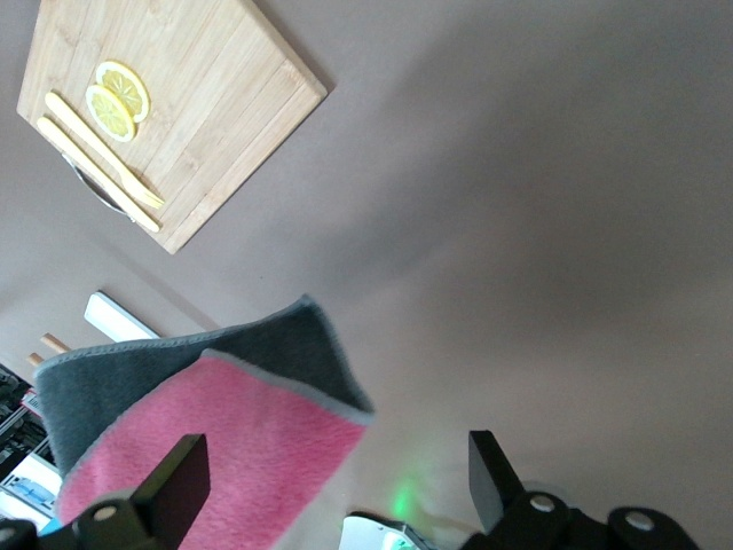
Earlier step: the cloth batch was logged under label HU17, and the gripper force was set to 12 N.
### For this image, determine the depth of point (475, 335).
It's 487 millimetres away.

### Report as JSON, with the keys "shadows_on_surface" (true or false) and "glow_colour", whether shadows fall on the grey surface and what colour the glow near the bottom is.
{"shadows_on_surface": true, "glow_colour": "green"}

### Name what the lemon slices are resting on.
a wooden cutting board

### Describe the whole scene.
A wooden board with two lemon slices and wooden cutlery sits on a plain grey surface at the upper left. Below it are a pink cloth and a blue-grey cloth, near the dark gripper fingers at the bottom edge. Other items are partly visible at the left edge, and a white object with a green glow is at the bottom.

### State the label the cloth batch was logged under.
The cloth batch was logged under label HU17.

